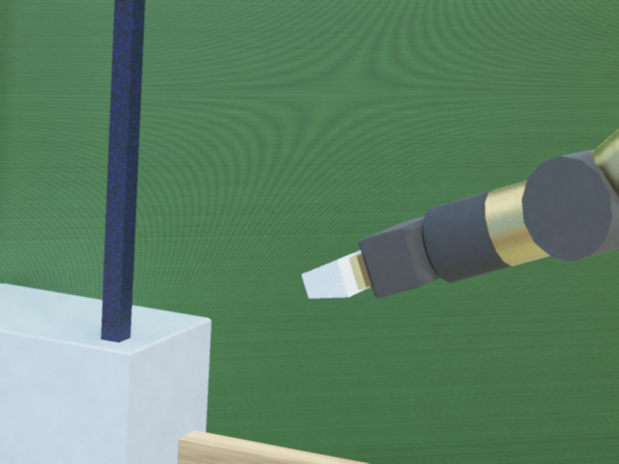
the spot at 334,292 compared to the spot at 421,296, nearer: The spot at 334,292
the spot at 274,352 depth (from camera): 4.74 meters
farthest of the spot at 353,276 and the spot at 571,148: The spot at 571,148
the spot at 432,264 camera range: 1.73 meters
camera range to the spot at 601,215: 1.65 meters
